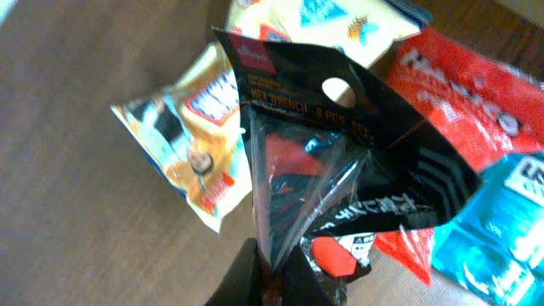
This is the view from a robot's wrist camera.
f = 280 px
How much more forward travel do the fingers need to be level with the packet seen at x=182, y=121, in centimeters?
12.3
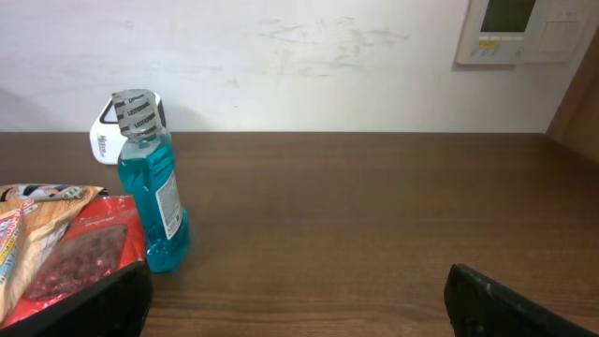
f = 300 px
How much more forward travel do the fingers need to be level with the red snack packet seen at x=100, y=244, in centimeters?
15.9
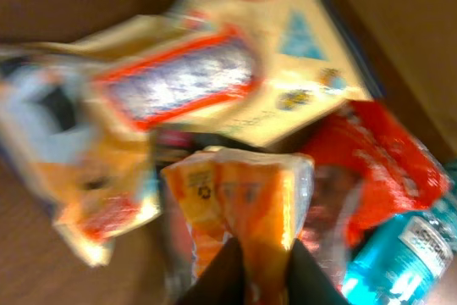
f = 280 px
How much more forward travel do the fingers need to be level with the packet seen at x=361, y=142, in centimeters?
11.0
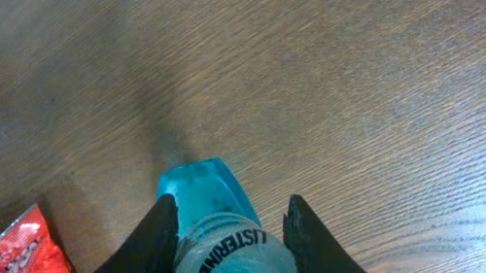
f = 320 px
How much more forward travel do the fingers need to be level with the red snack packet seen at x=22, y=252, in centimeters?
10.6
